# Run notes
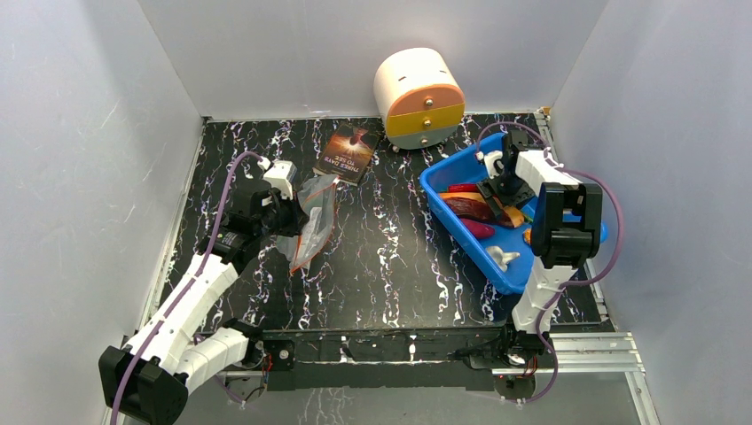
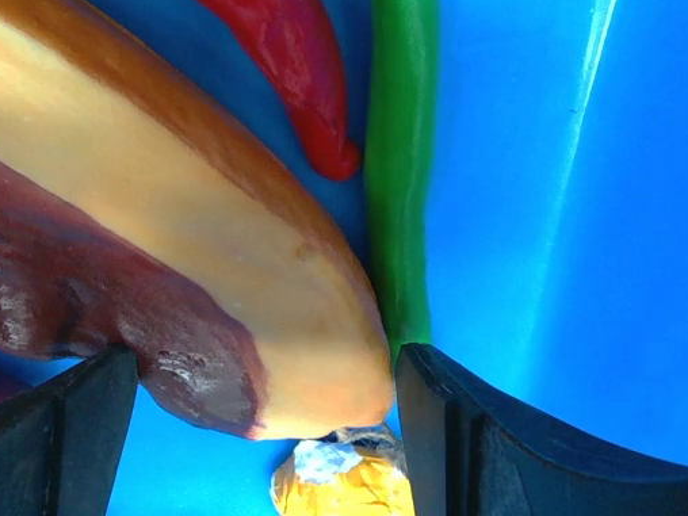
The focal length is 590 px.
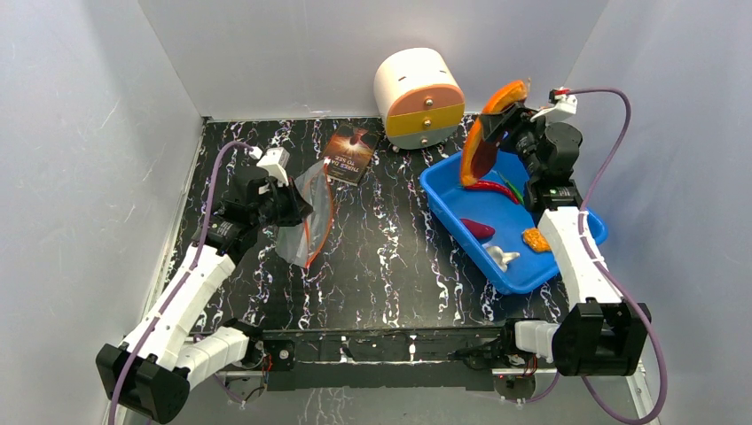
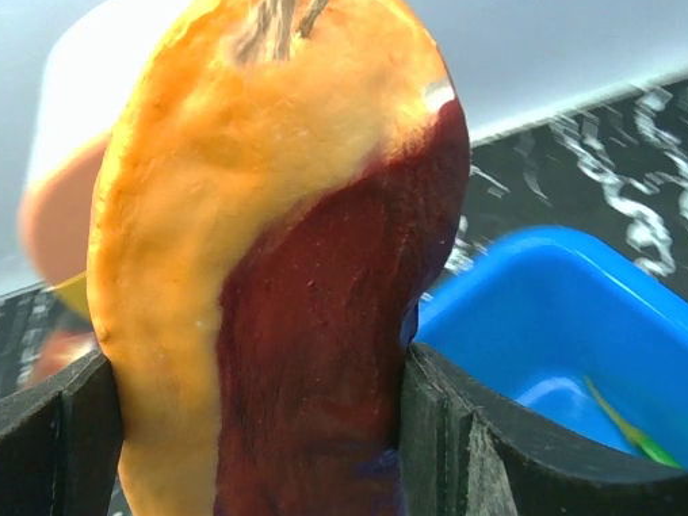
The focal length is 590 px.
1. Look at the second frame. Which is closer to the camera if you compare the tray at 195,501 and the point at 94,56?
the point at 94,56
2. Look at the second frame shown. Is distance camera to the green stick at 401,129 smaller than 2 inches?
no
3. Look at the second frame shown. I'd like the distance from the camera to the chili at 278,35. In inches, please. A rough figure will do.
4 inches
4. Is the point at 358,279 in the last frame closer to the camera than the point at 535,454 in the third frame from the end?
no
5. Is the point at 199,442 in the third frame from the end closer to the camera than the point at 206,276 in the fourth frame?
no
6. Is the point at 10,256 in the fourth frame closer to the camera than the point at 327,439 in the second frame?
no
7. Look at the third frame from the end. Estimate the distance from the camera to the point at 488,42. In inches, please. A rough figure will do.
5 inches
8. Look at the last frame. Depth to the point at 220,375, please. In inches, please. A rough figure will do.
4 inches
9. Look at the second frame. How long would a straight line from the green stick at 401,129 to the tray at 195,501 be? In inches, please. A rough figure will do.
7 inches
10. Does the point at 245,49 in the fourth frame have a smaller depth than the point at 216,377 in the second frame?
yes
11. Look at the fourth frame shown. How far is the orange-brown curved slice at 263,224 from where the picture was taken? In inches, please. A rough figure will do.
4 inches
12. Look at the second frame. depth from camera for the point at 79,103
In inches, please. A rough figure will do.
3 inches
